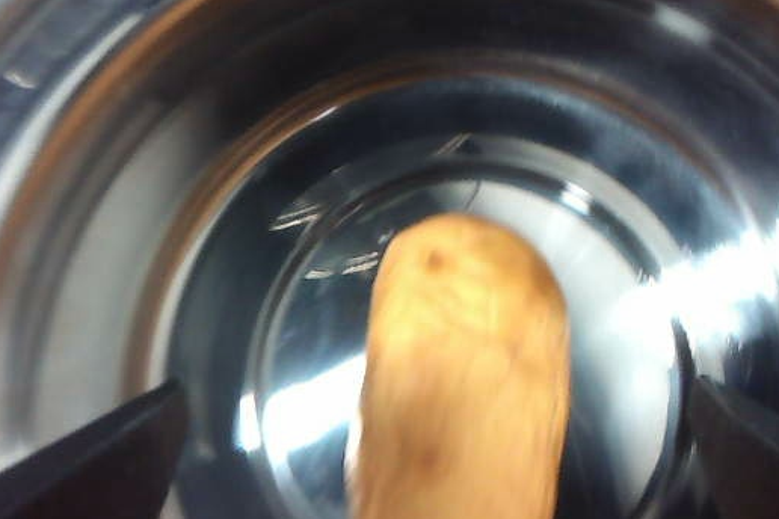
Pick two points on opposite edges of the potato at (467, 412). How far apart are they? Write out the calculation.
Physical size ≈ 4.8 cm
Edge pixels: (359, 397), (567, 427)
Apparent size = √((567 − 359)² + (427 − 397)²) = 210 px
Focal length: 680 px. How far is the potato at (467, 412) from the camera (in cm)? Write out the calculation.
Distance = focal length × physical size / apparent size = 680 × 4.8 / 210 = 15.5 cm
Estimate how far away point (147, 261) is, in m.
0.173
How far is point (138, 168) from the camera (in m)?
0.160
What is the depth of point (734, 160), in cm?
16.6
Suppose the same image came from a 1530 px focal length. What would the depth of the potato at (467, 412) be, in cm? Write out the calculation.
Distance = focal length × physical size / apparent size = 1530 × 4.8 / 210 = 35.0 cm
